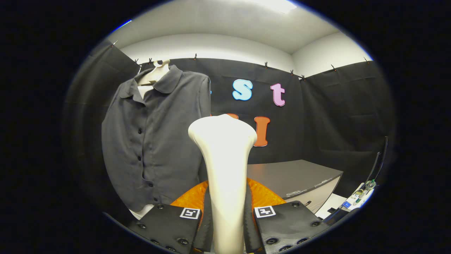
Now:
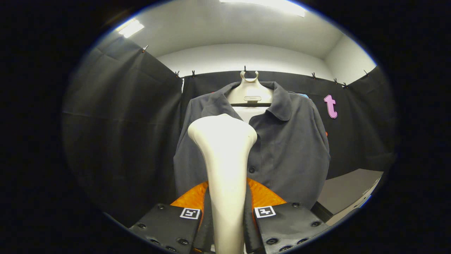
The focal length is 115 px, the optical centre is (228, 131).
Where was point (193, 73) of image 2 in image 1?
[150, 60]
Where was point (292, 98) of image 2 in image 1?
[183, 76]
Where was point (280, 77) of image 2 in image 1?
[228, 64]
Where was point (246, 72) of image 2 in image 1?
[195, 59]
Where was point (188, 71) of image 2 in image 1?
[146, 59]
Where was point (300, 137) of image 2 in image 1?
[177, 107]
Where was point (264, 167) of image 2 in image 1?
[146, 130]
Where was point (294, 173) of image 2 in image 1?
[169, 138]
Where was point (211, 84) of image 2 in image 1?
hidden
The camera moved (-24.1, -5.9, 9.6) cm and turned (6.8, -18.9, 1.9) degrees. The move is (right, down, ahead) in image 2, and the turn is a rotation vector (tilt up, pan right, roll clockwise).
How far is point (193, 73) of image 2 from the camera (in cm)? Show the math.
Match in image 1: (150, 60)
Lens distortion: too large to triangulate
Depth ≈ 132.5 cm
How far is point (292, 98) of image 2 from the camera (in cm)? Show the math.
Match in image 1: (183, 76)
Lens distortion: too large to triangulate
Depth ≈ 30.9 cm
